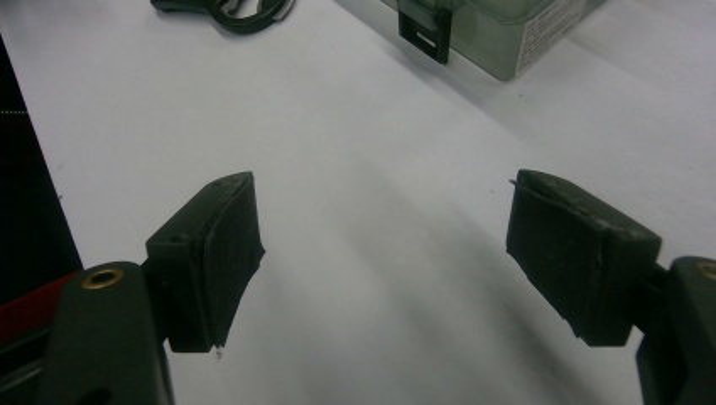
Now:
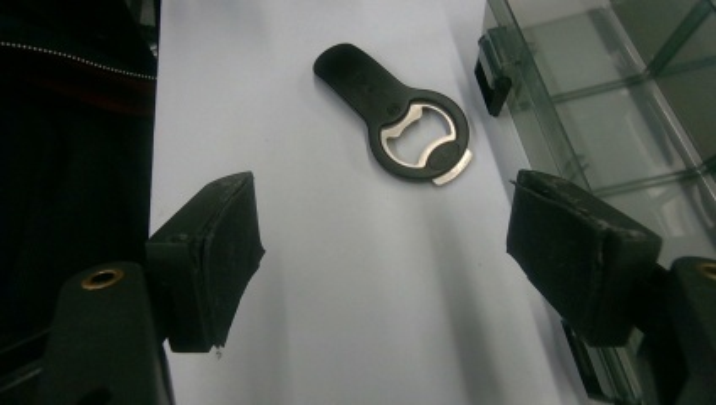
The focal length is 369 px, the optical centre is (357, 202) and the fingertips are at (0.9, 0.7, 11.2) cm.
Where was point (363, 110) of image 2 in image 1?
[200, 0]
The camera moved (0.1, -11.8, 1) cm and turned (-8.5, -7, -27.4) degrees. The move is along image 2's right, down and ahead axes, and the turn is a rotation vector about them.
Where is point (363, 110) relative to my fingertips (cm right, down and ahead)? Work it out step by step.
Same point in image 1: (200, 0)
Lens distortion: small
With the camera's turn undone = (200, 0) rotated by (8.5, 7, 27.4) degrees = (366, -114)
Shift in y = -114 - 110 = -224 px
Pixels from centre = -114 - 202 = -316 px
Depth = (focal length * move down - pixels from centre * move ahead) / shift = (369 * (-11.8) - (-316) * 1) / (-224) = (-4354.2 - (-316)) / (-224) = -4038.2 / (-224) = 18.0 cm
Right of the camera = (x - centre x) * depth / focal length = (363 - 357) * 18.0 / 369 = 0.3 cm
Down from the camera = (y - centre y) * depth / focal length = (110 - 202) * 18.0 / 369 = -4.5 cm
Offset = (right, down, depth) - fingertips = (0.3, -4.5, 18.0) - (0.9, 0.7, 11.2) = (-0.6, -5.2, 6.8) cm
If I closed now, would that point be between the fingertips? no
